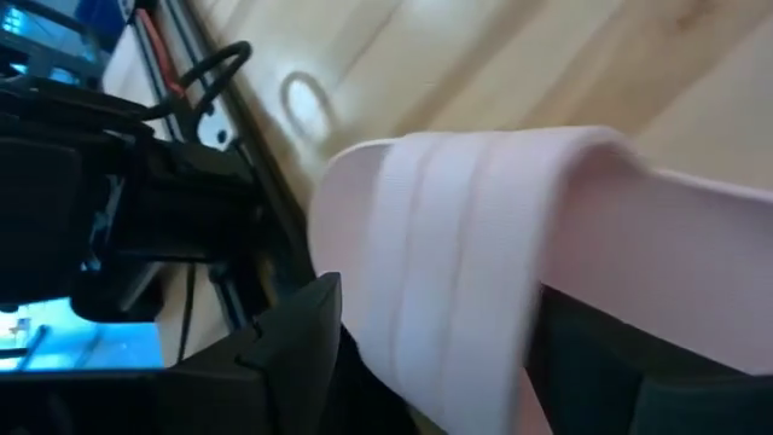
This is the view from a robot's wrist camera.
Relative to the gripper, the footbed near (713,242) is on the right.
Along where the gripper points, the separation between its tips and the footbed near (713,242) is 1.8 centimeters.
